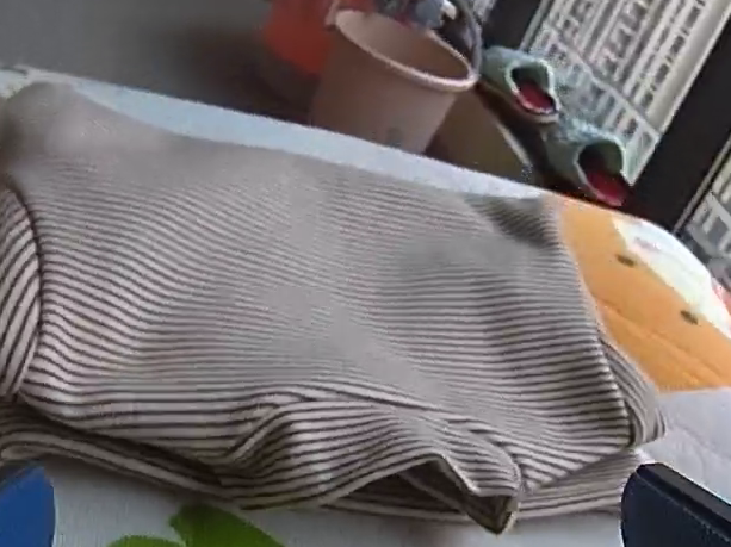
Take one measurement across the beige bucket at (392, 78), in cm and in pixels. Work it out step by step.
Physical span ≈ 24.7 cm
Edge pixels: (325, 64), (454, 100)
Span in pixels = √((454 - 325)² + (100 - 64)²) = 134 px
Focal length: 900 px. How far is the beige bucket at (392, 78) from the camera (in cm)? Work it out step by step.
Distance from the camera = focal length × physical span / span in pixels = 900 × 24.7 / 134 = 165.9 cm
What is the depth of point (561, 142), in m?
1.538
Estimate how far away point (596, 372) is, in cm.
39.6
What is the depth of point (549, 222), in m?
0.461
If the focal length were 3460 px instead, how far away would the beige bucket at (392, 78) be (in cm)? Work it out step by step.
Distance from the camera = focal length × physical span / span in pixels = 3460 × 24.7 / 134 = 637.8 cm
